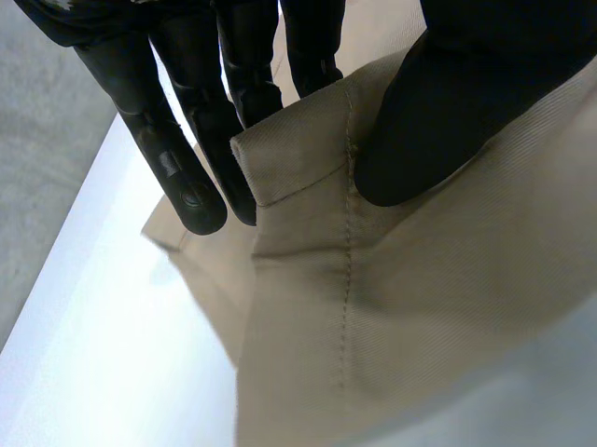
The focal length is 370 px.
(1) In the actual world, pixel 5,235 is how far from pixel 45,233?
Solution: 1.6 inches
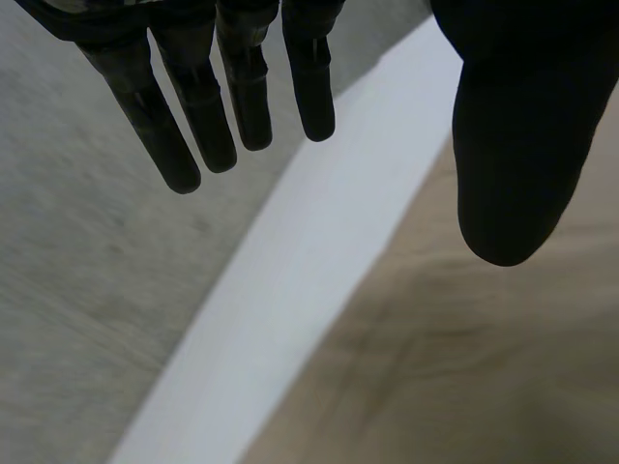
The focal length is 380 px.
(2) In the actual world, pixel 406,129 is how far from pixel 87,266?
Solution: 17.2 inches
